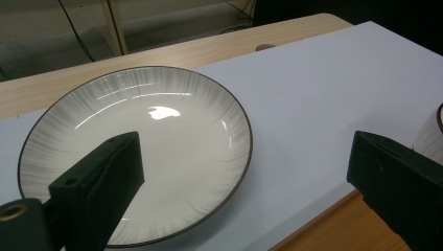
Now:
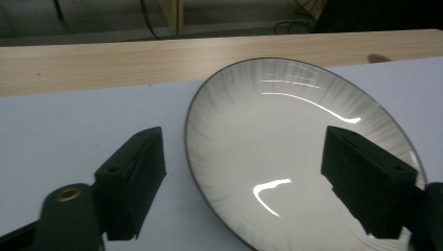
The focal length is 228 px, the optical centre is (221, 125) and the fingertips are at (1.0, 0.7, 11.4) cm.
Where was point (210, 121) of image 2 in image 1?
[66, 136]
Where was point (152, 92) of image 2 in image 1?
[18, 121]
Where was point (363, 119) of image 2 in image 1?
[215, 107]
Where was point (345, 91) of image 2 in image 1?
[200, 84]
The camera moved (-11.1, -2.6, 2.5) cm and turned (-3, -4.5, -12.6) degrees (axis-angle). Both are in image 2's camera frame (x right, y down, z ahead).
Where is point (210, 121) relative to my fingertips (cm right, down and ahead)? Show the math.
Match in image 1: (66, 136)
Lens distortion: small
With the camera's turn undone = (66, 136) rotated by (3, 4.5, 12.6) degrees = (93, 93)
Shift in x = 93 - 210 = -117 px
Pixels from centre = 93 - 221 = -128 px
Depth = (focal length * move right - pixels from centre * move ahead) / shift = (228 * (-11.1) - (-128) * 2.5) / (-117) = (-2530.8 - (-320)) / (-117) = -2210.8 / (-117) = 18.9 cm
Right of the camera = (x - centre x) * depth / focal length = (210 - 221) * 18.9 / 228 = -0.9 cm
Down from the camera = (y - centre y) * depth / focal length = (121 - 125) * 18.9 / 228 = -0.3 cm
Offset = (right, down, depth) - fingertips = (-0.9, -0.3, 18.9) - (1.0, 0.7, 11.4) = (-1.9, -1.0, 7.5) cm
Would the fingertips close on that exact spot? no
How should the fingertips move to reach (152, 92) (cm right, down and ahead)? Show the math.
Match in image 1: (18, 121)
Lens distortion: small
With the camera's turn undone = (18, 121) rotated by (3, 4.5, 12.6) degrees = (53, 70)
Shift in x = 53 - 152 = -99 px
Pixels from centre = 53 - 221 = -168 px
Depth = (focal length * move right - pixels from centre * move ahead) / shift = (228 * (-11.1) - (-168) * 2.5) / (-99) = (-2530.8 - (-420)) / (-99) = -2110.8 / (-99) = 21.3 cm
Right of the camera: about -6.6 cm
Down from the camera: about -3.1 cm
Offset = (right, down, depth) - fingertips = (-6.6, -3.1, 21.3) - (1.0, 0.7, 11.4) = (-7.6, -3.8, 9.9) cm
Would the fingertips close on that exact spot? no
